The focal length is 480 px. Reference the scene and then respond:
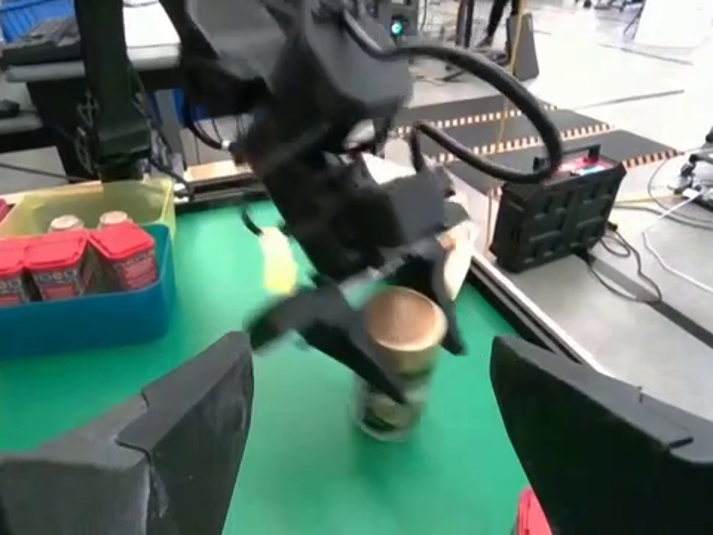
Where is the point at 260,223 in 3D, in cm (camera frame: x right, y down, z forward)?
(-13.4, -6.1, 66.2)

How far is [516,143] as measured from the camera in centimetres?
320.0

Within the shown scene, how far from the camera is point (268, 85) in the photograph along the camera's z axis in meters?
0.298

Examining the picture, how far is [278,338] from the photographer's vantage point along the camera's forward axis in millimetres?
262

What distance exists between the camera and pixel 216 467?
0.078 m

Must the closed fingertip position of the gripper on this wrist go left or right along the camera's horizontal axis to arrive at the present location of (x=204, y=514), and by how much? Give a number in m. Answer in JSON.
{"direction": "left", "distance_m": 0.029}

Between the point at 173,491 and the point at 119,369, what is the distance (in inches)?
16.79

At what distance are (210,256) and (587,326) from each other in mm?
1573

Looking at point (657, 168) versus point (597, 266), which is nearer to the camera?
point (597, 266)

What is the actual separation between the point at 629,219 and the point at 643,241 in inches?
8.31

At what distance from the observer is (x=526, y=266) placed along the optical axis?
6.610 ft

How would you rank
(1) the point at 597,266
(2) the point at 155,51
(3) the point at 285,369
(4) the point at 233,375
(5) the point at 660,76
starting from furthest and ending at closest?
(5) the point at 660,76
(1) the point at 597,266
(2) the point at 155,51
(3) the point at 285,369
(4) the point at 233,375

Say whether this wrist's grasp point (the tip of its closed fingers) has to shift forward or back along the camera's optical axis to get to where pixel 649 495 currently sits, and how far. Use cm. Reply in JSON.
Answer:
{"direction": "back", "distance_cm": 4.7}

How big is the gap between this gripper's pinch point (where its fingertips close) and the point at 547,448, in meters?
0.040

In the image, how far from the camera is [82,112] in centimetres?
58.6

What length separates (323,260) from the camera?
31.0 cm

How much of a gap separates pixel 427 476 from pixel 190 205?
50.6 cm

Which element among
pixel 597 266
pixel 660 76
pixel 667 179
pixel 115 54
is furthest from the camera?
pixel 660 76

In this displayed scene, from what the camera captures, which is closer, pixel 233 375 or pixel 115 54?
pixel 233 375

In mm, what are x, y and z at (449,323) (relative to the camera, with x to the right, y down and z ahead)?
(64, 39, 337)

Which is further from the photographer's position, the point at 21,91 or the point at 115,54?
the point at 21,91

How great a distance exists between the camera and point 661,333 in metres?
1.750

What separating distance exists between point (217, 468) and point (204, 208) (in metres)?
0.661

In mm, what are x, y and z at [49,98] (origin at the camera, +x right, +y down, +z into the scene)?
(-553, -304, 830)

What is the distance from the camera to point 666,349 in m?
1.680

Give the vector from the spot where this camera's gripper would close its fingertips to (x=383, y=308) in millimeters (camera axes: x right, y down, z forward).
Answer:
(13, 9, 218)

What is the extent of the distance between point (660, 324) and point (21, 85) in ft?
6.803
